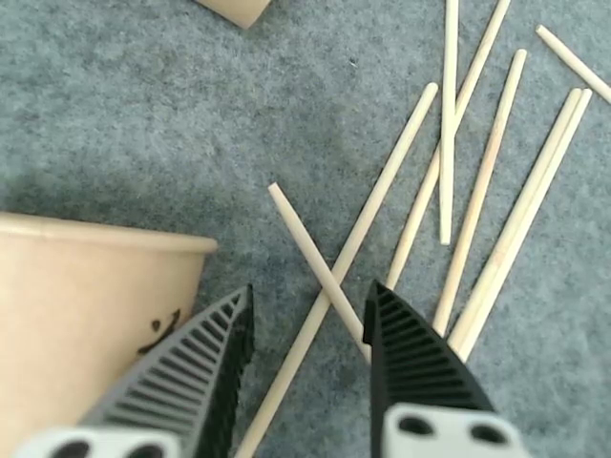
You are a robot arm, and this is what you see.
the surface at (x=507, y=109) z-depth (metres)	0.19
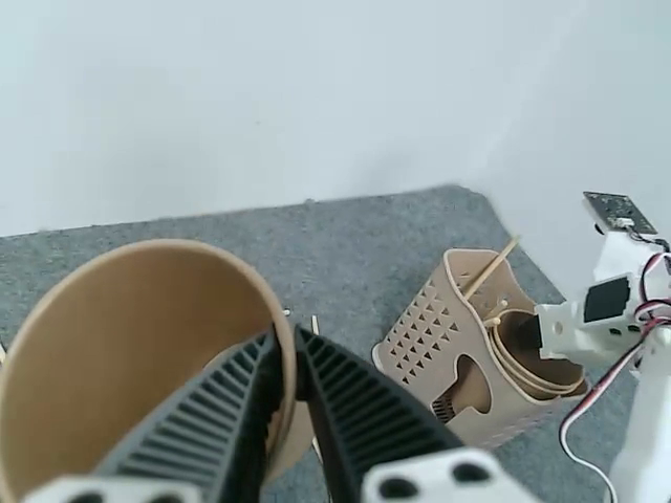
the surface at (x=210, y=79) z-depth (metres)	0.52
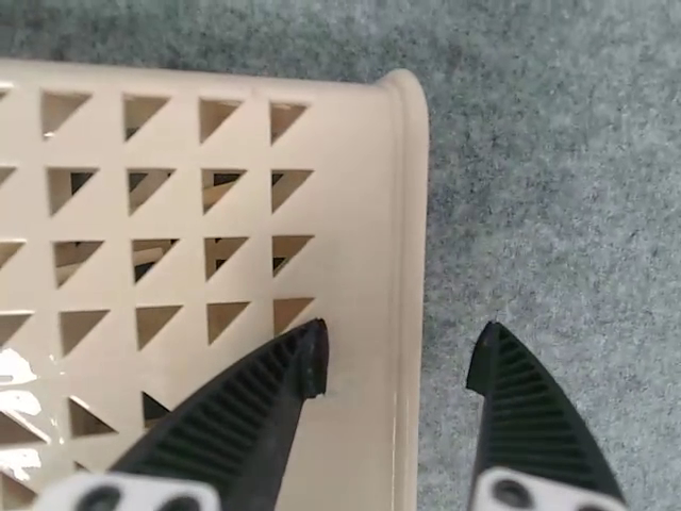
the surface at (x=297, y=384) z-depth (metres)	0.12
